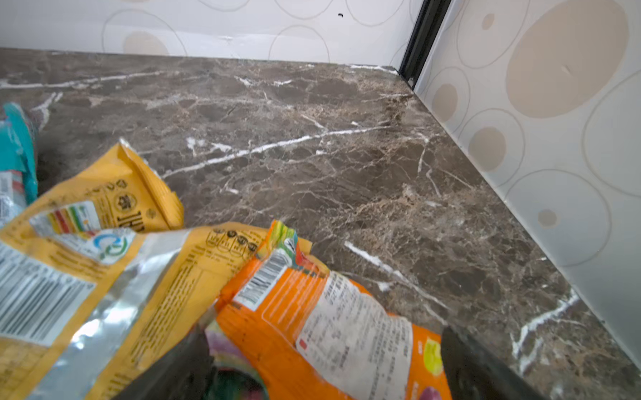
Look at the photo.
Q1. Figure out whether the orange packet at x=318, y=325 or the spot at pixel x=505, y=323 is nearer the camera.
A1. The orange packet at x=318, y=325.

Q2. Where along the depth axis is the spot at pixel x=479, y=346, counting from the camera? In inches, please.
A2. About 3.1in.

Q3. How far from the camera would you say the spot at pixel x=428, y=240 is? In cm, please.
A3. About 20.4cm.

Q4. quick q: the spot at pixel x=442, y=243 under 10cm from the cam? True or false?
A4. False.

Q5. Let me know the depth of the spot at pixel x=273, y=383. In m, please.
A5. About 0.090m.

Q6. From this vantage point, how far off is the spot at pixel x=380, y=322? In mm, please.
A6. About 130mm.

